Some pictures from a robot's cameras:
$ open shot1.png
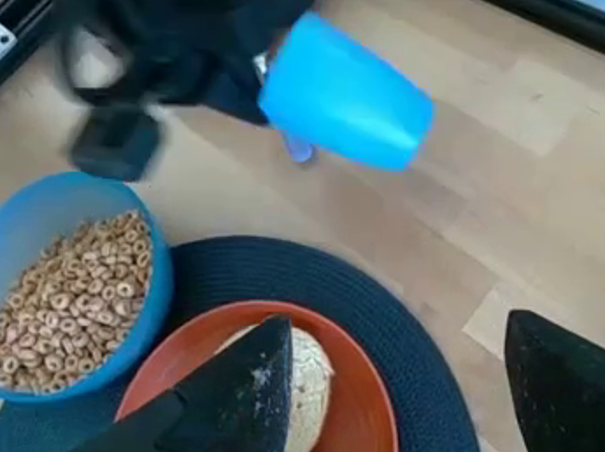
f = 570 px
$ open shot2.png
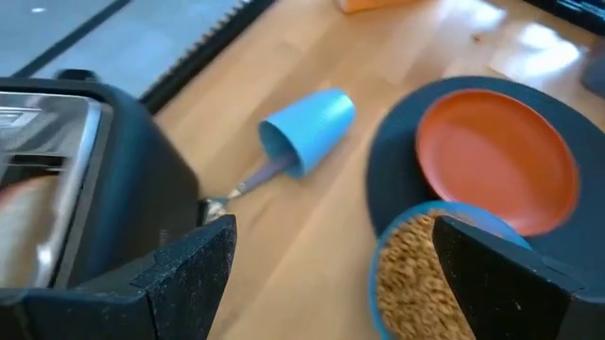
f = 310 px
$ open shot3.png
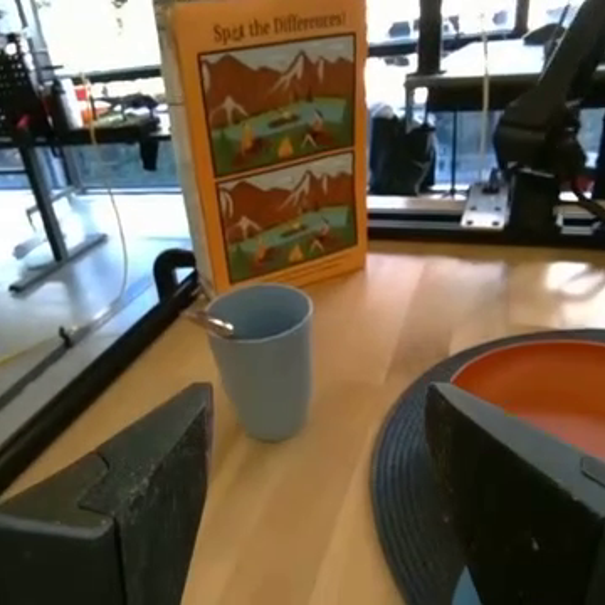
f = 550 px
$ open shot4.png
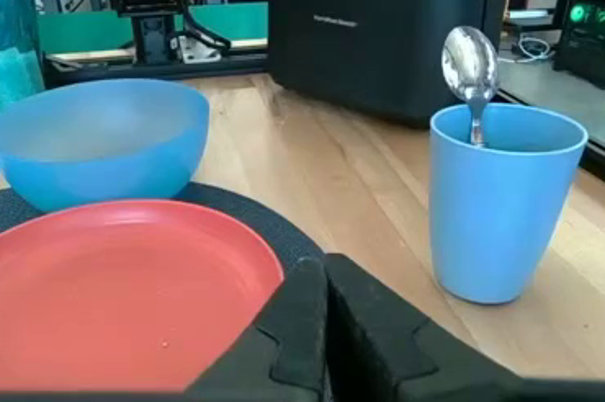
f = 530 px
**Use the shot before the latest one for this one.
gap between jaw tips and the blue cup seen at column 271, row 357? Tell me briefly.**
About 0.257 metres straight-line.

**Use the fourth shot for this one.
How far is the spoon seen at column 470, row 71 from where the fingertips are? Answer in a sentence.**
I estimate 0.260 metres.

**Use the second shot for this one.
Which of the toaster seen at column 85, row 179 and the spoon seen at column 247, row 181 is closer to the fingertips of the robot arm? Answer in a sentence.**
The answer is the toaster.

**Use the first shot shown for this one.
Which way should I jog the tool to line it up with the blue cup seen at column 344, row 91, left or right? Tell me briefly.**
From what I can see, left.

